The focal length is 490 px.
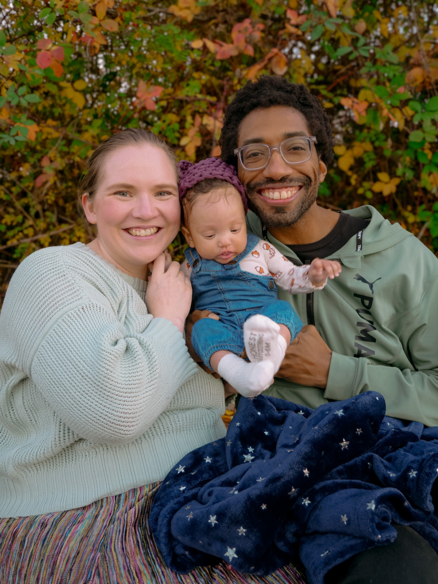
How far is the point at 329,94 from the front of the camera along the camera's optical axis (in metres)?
4.51

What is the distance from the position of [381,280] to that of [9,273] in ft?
14.7

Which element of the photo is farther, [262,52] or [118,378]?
[262,52]

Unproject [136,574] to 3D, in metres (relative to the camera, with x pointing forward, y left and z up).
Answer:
(1.61, 0.27, -0.93)

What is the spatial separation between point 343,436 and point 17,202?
4736 millimetres

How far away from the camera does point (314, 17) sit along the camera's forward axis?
3.71 meters

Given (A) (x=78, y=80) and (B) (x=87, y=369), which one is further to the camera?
(A) (x=78, y=80)

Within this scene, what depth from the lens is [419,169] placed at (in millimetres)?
4738

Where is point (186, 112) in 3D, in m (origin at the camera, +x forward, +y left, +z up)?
(4.34, 0.28, 1.58)

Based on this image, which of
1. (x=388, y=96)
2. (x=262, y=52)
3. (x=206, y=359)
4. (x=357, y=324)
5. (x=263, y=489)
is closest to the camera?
(x=263, y=489)

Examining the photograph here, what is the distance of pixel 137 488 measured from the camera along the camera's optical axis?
1.89m

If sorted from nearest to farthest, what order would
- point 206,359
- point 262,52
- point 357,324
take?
point 206,359
point 357,324
point 262,52

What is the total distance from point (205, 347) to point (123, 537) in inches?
29.7

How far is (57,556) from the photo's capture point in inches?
66.2

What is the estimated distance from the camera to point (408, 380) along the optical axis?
2.28 m

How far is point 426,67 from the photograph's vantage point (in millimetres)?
3980

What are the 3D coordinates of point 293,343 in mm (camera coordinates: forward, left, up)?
(2246, -341, -236)

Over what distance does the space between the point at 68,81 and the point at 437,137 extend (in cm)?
346

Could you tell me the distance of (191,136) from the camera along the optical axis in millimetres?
4035

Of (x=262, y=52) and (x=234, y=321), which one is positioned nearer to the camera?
(x=234, y=321)

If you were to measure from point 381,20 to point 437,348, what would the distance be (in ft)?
11.1

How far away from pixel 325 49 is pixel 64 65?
233cm

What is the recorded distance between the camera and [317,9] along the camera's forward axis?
3.89 meters
